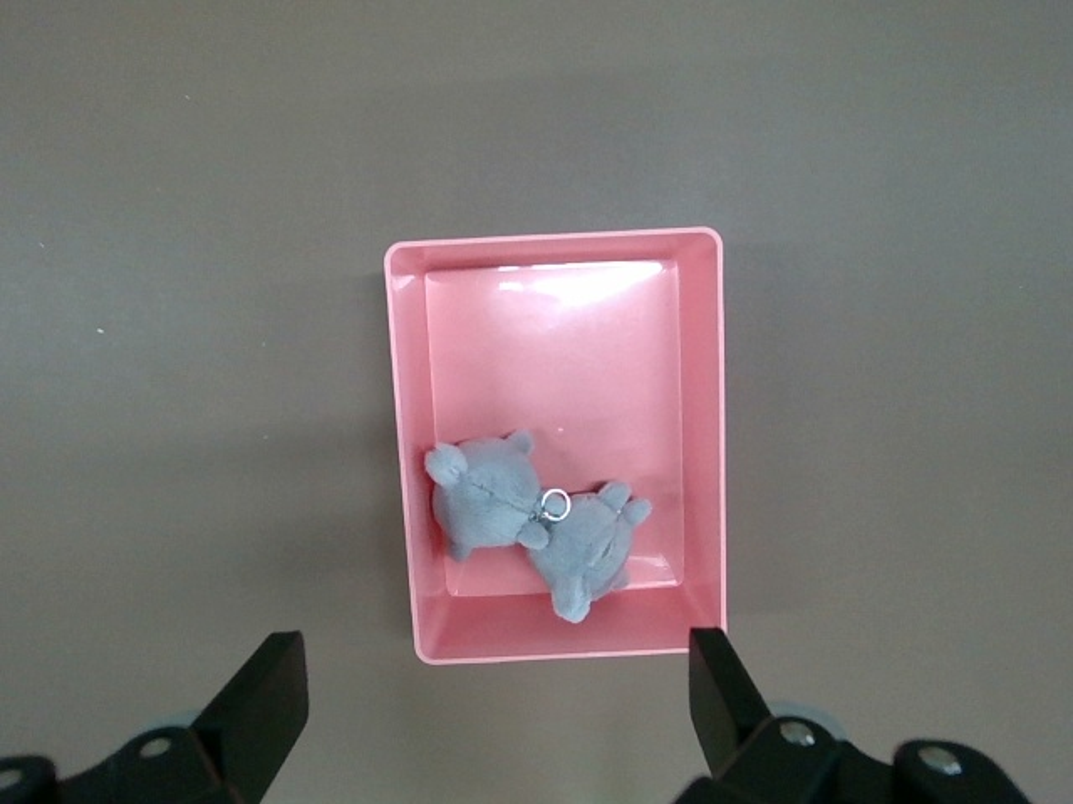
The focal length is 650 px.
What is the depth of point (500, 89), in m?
0.539
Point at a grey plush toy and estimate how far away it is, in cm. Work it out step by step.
Location: (582, 560)
Endpoints: (552, 593), (635, 499)
Span in pixels = sqrt((635 - 552)**2 + (593 - 499)**2) = 125 px
Real span ~ 10.6 cm
Depth = focal length * real span / span in pixels = 650 * 10.6 / 125 = 55.1 cm
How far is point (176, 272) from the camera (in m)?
0.558
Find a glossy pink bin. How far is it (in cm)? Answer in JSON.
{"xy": [579, 339], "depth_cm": 56.5}
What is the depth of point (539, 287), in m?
0.559
